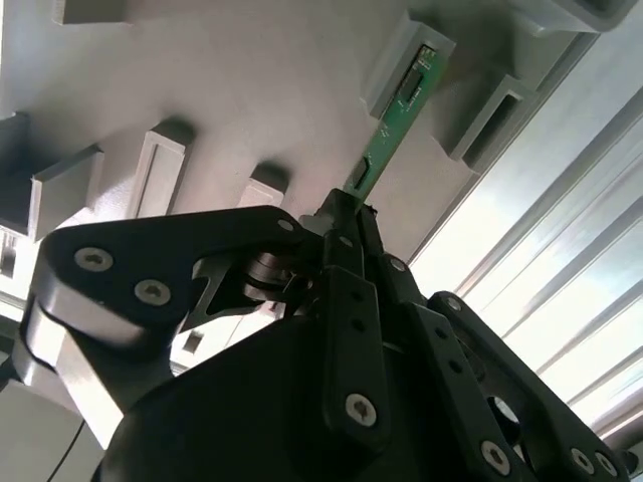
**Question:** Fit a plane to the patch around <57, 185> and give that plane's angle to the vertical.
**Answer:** approximately 3°

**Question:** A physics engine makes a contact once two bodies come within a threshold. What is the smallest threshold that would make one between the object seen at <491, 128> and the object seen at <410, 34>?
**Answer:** approximately 2 cm

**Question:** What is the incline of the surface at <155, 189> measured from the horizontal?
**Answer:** approximately 4°

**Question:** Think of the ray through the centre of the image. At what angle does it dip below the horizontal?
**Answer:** approximately 59°

